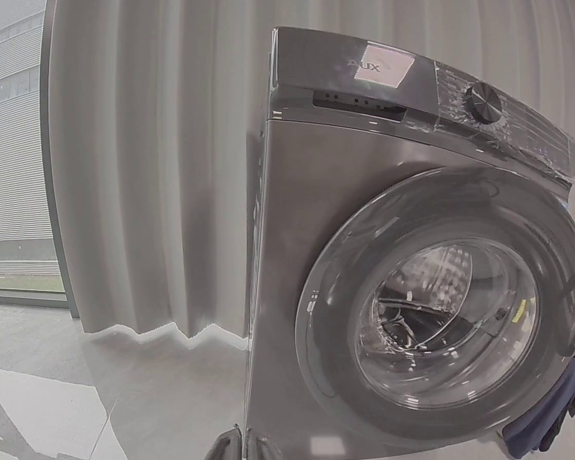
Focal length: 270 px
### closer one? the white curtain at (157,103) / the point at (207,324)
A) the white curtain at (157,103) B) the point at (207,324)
A

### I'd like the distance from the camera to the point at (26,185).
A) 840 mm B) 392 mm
A

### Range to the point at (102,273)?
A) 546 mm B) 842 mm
B

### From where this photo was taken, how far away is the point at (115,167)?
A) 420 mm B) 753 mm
B

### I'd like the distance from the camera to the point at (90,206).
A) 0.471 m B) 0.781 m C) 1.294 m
B

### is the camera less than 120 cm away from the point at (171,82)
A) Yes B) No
A

